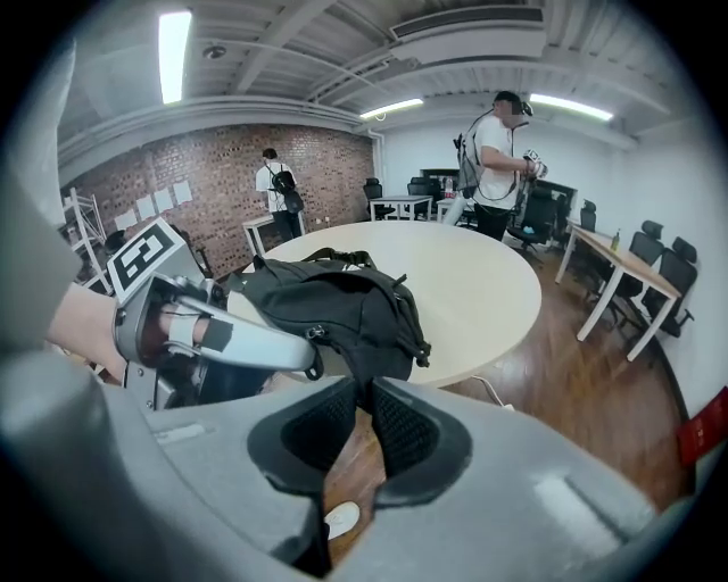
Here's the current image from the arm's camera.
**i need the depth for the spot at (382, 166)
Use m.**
4.118 metres

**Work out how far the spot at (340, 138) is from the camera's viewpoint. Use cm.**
317.8 centimetres

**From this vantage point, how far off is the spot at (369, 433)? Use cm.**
72.6 centimetres

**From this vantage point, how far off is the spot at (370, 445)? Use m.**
0.685 metres

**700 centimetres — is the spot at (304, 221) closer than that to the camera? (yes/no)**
yes

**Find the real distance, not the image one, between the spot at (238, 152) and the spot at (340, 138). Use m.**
2.379 metres

